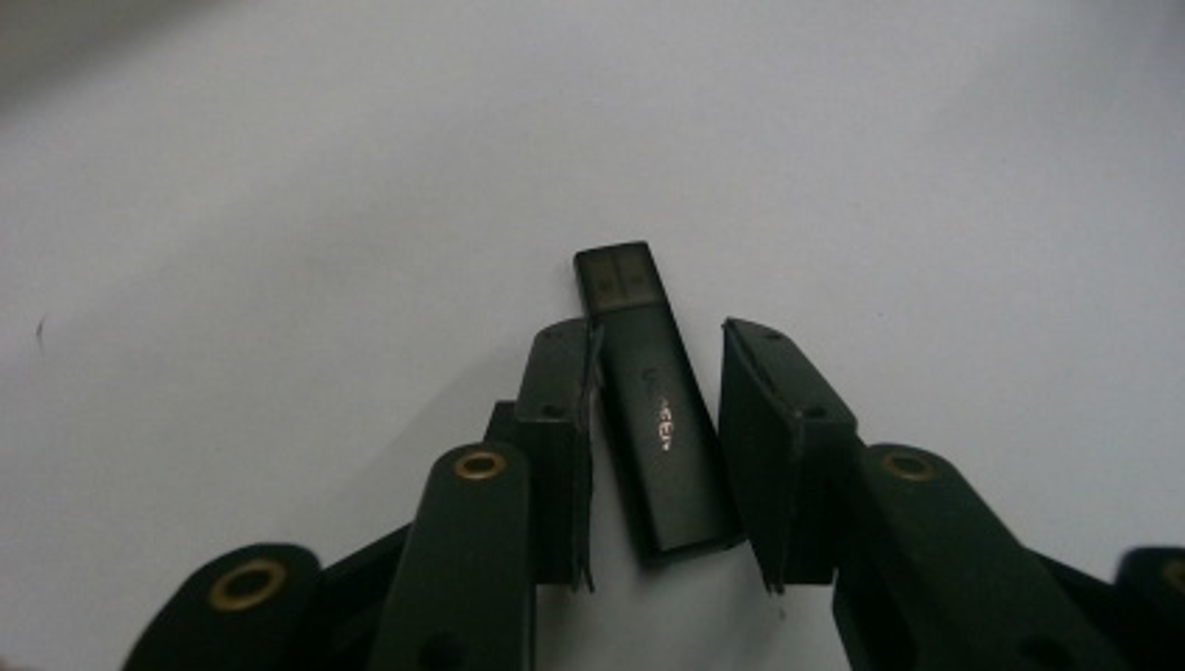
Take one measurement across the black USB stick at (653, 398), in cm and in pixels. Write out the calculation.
Physical span: about 1.5 cm
Opposite edges: (604, 411), (696, 388)
Span in the image = sqrt((696 - 604)^2 + (411 - 388)^2) = 95 px
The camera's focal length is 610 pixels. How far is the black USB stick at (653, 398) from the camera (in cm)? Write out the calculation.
Distance = focal length * physical span / span in the image = 610 * 1.5 / 95 = 9.6 cm
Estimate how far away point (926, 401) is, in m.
0.118
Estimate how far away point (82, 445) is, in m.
0.107
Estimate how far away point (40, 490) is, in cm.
10.3
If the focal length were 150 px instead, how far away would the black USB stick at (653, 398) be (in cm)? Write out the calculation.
Distance = focal length * physical span / span in the image = 150 * 1.5 / 95 = 2.4 cm
